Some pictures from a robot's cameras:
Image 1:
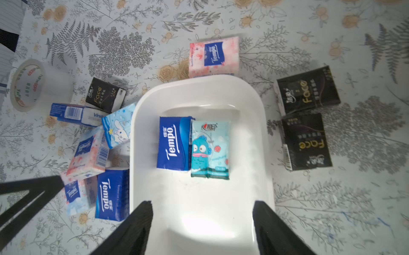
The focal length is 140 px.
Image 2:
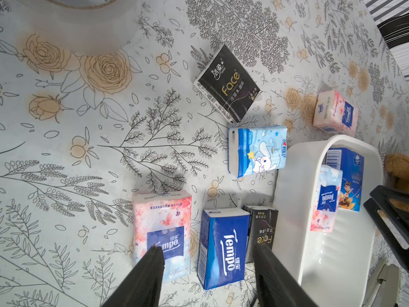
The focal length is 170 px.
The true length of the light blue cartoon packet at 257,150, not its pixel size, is 7.3cm.
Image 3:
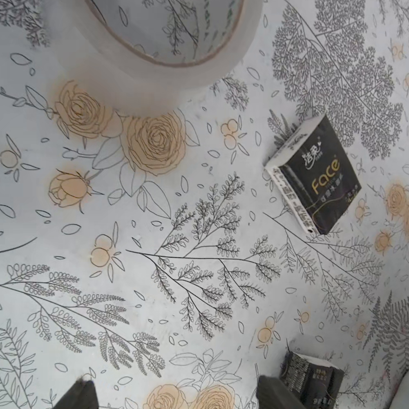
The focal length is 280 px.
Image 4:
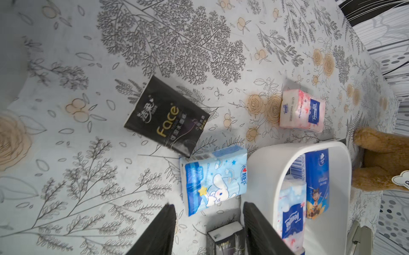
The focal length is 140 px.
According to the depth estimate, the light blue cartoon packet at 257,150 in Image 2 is 19.6cm from the camera.
